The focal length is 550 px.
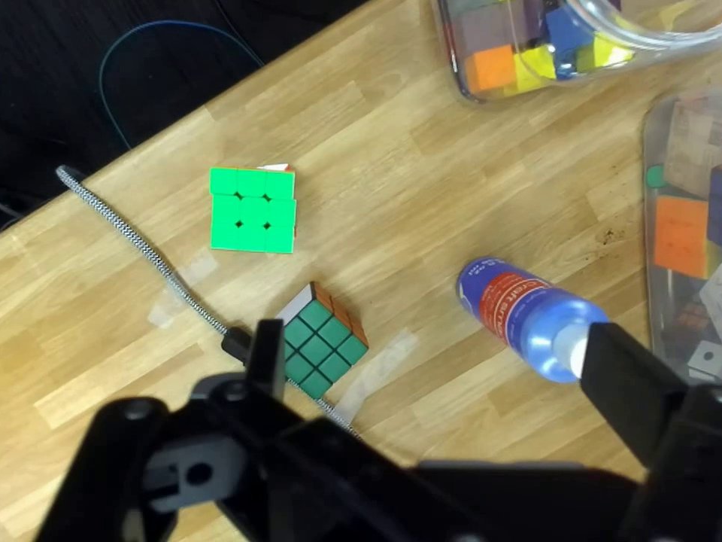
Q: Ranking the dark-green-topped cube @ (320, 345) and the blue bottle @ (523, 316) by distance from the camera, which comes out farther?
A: The dark-green-topped cube.
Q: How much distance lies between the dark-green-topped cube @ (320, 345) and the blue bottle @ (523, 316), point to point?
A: 13.8 cm.
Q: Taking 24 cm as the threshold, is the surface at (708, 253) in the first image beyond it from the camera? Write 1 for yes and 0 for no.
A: 1
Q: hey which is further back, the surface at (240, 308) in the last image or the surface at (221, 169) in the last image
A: The surface at (240, 308) in the last image.
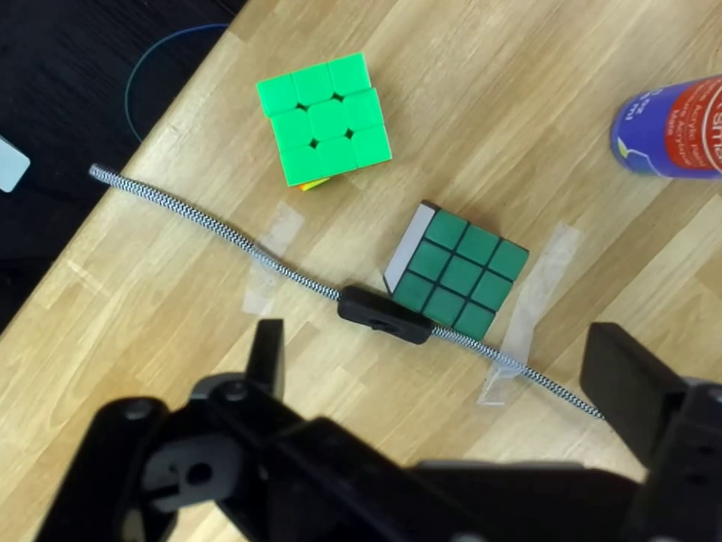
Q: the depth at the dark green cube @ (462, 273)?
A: 29.3 cm.
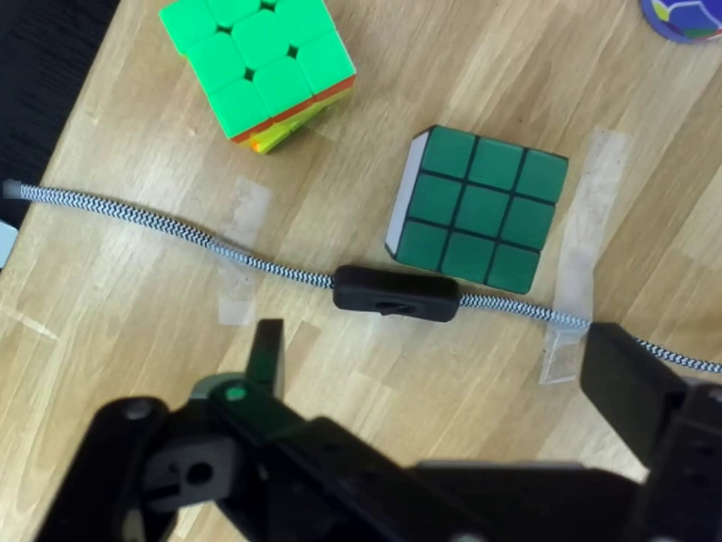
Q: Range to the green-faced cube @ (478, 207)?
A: 21.5 cm.
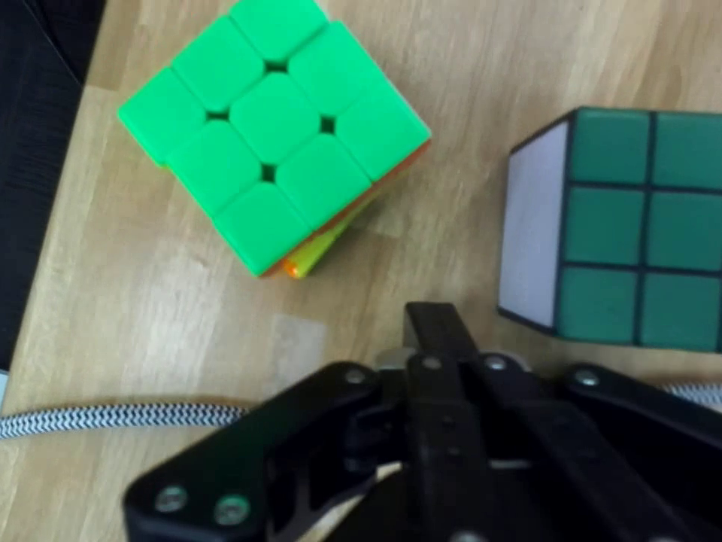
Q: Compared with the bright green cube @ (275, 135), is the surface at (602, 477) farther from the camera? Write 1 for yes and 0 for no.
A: 0
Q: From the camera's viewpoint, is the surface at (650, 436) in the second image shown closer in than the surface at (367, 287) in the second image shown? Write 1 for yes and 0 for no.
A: 1
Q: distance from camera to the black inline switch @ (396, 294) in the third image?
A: 25.2 cm.
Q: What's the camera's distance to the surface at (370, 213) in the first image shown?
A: 42.7 cm.
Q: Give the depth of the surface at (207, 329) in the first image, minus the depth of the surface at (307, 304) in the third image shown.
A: 15.7 cm.
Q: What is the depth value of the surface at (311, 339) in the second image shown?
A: 35.4 cm.
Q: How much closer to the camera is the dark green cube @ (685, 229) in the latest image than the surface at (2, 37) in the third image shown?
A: 81.0 cm.
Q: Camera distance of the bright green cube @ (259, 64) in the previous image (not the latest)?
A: 20.4 cm.
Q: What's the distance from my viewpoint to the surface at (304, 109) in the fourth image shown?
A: 12.8 cm.
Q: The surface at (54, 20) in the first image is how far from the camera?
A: 101.7 cm.
